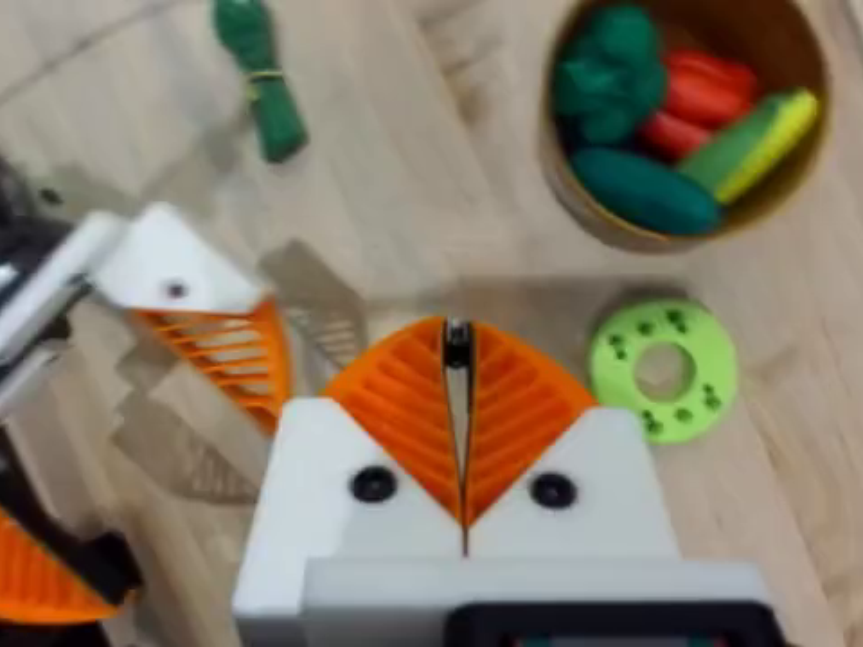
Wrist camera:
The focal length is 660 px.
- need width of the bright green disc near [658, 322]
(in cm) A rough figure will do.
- 9 centimeters
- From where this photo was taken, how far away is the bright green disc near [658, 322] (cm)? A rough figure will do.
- 40 centimeters
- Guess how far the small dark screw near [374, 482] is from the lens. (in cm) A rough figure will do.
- 15 centimeters
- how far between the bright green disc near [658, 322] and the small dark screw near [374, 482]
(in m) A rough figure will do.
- 0.29 meters
